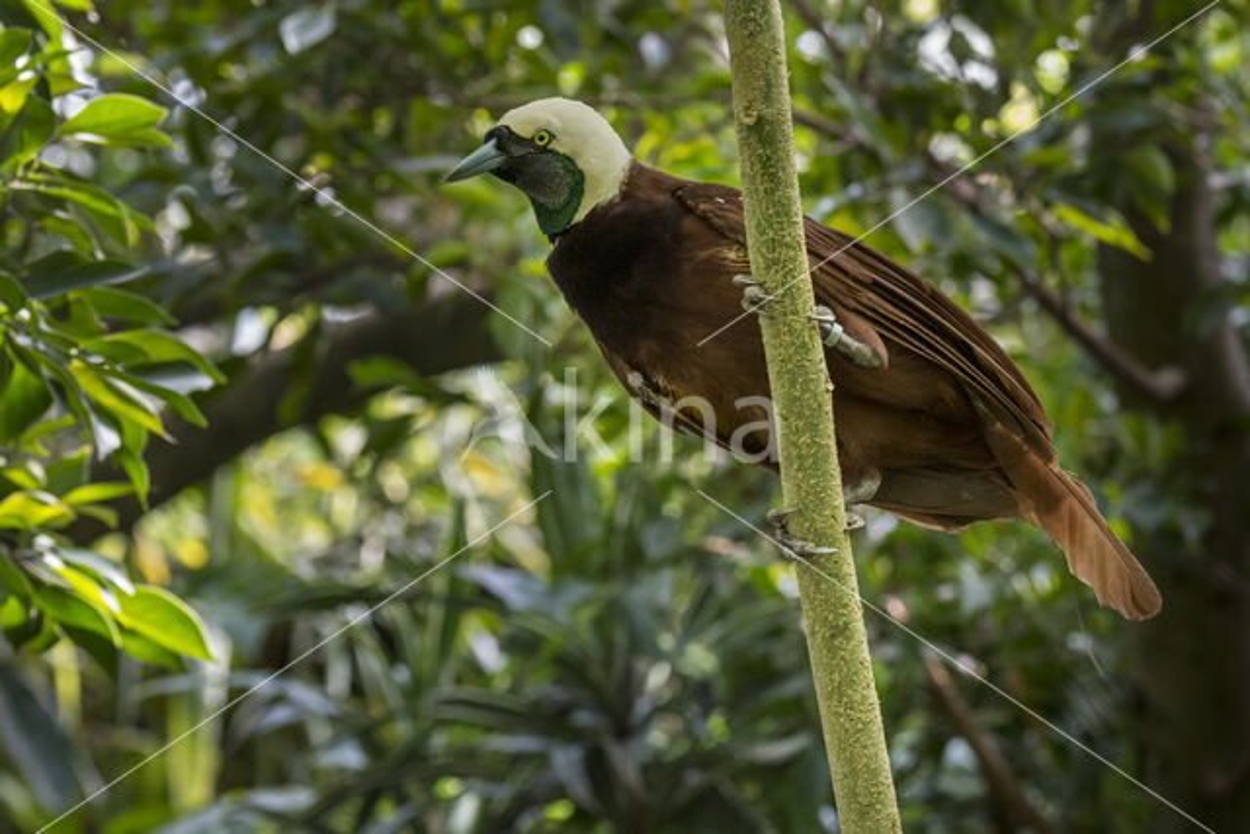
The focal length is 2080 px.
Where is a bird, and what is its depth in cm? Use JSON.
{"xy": [868, 321], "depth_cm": 92.0}
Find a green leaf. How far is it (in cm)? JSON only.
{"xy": [153, 350], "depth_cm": 92.9}
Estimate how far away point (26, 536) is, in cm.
90.3
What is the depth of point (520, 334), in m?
1.156
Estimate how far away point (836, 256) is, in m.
0.923
